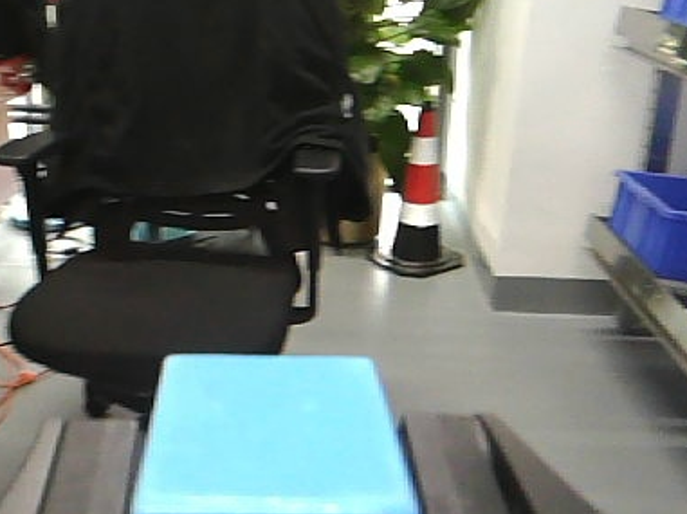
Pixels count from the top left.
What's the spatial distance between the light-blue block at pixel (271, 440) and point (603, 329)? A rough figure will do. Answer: Approximately 254cm
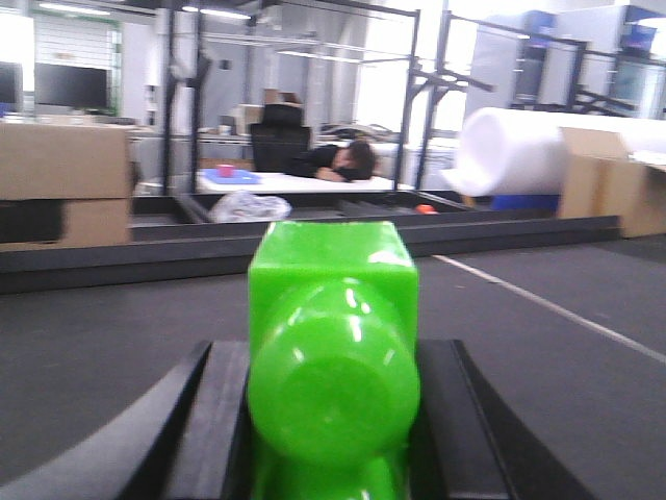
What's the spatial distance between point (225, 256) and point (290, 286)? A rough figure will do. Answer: Approximately 100cm
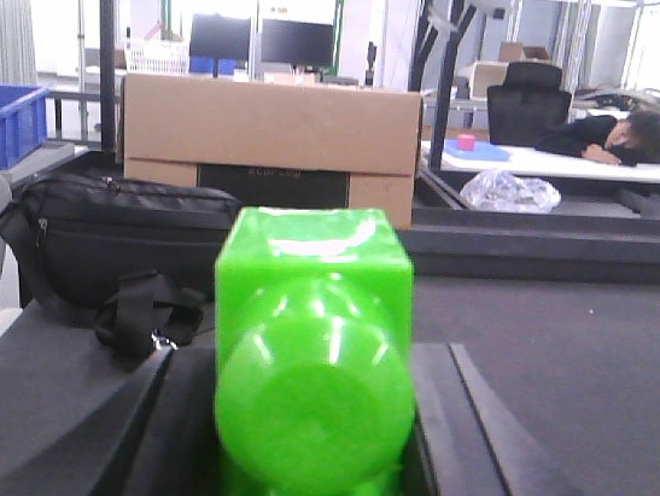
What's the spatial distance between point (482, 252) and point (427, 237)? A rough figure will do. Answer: Approximately 9cm
